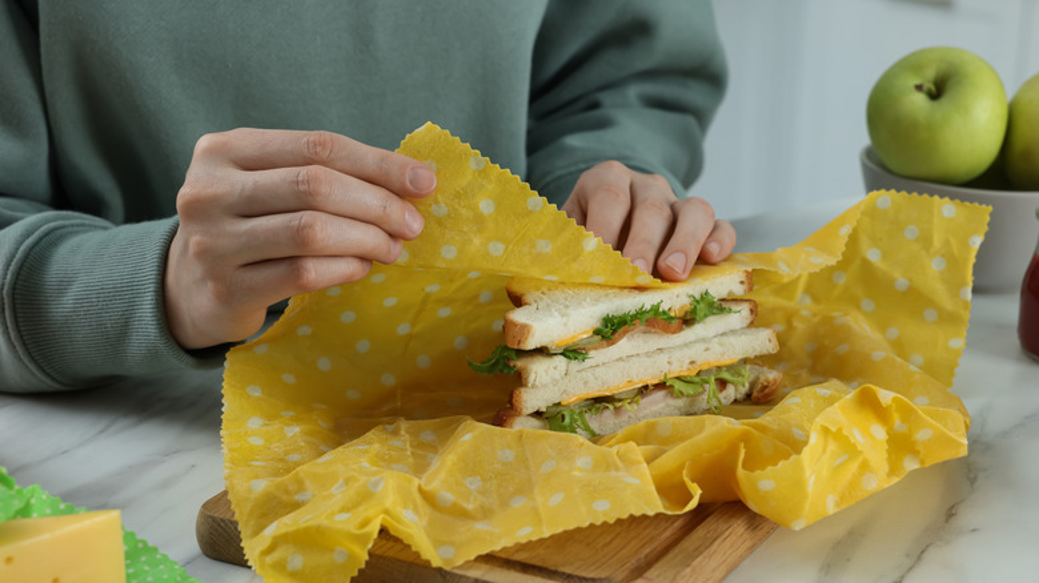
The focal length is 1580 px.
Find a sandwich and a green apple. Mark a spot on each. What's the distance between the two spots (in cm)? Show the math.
Sandwich: at (630, 353), depth ≈ 75.6 cm
Green apple: at (938, 115), depth ≈ 89.0 cm
Offset across the image ≈ 22.4 cm
Depth offset = 89.0 - 75.6 = 13.4 cm
Straight-line distance = √(offset across the image² + depth offset²) = √(22.4² + 13.4²) = 26.1 cm
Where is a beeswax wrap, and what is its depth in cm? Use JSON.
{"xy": [484, 486], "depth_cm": 65.6}
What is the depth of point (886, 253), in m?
0.81
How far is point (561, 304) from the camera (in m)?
0.74
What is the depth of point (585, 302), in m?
0.74
